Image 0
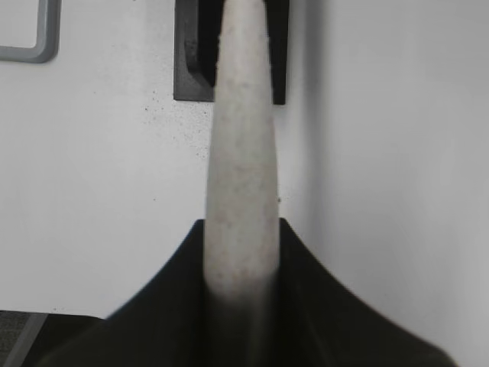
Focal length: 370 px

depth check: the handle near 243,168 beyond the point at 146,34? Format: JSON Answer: {"value": false}
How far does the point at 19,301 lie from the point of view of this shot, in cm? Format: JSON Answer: {"value_cm": 28}
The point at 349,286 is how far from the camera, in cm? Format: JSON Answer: {"value_cm": 27}
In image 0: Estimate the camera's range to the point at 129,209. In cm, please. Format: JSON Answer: {"value_cm": 27}
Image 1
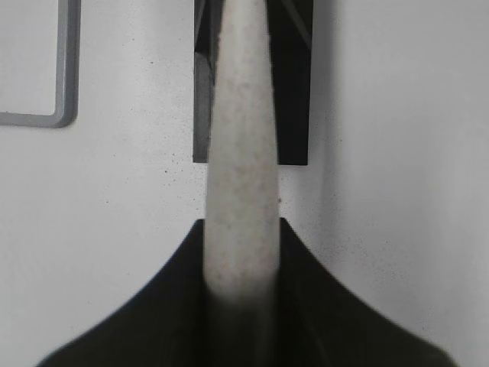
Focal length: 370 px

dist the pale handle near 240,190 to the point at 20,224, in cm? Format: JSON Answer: {"value_cm": 25}
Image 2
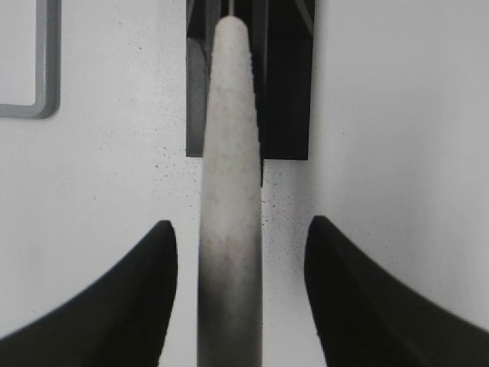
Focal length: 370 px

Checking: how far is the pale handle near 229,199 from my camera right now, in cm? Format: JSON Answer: {"value_cm": 10}
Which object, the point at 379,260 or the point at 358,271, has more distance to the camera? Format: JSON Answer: {"value": "point at 379,260"}
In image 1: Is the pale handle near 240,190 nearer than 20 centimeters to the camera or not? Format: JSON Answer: {"value": true}
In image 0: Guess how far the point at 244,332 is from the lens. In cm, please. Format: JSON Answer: {"value_cm": 9}
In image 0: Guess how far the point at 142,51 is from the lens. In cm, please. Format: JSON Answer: {"value_cm": 26}
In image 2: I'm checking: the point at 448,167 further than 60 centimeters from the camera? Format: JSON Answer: {"value": false}
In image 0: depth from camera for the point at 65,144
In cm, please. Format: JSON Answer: {"value_cm": 27}
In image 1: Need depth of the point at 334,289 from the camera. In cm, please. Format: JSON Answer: {"value_cm": 8}
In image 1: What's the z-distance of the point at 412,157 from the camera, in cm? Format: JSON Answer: {"value_cm": 25}
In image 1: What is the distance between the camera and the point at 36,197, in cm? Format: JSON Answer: {"value_cm": 27}
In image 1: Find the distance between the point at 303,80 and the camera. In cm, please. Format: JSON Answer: {"value_cm": 25}
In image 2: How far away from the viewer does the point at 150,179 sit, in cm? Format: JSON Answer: {"value_cm": 25}
